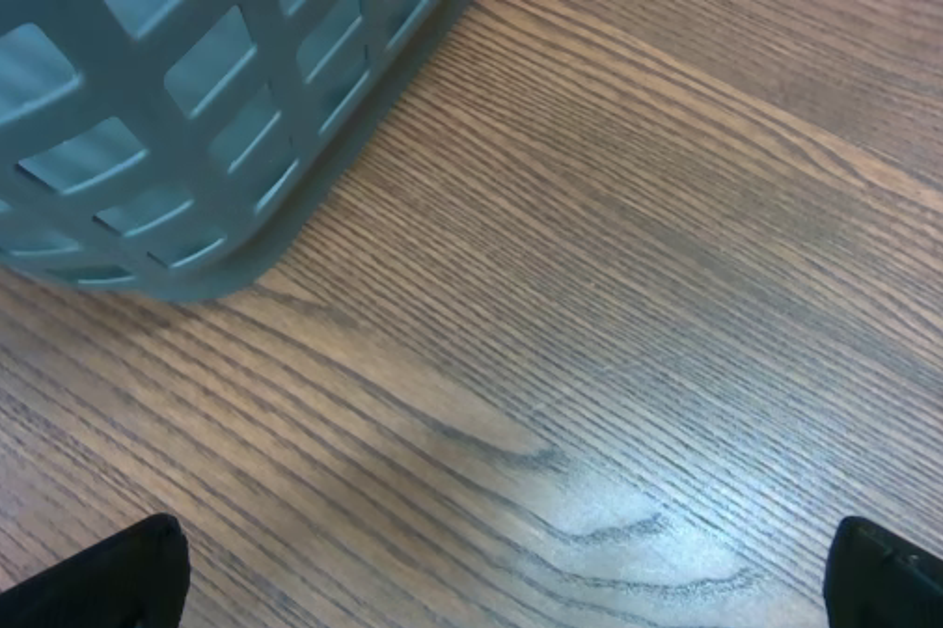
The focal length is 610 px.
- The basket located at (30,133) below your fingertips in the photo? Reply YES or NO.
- NO
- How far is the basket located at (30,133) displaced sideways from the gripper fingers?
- Left 7.9 centimetres
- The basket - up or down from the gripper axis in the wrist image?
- Up
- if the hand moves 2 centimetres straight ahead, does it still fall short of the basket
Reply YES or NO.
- YES
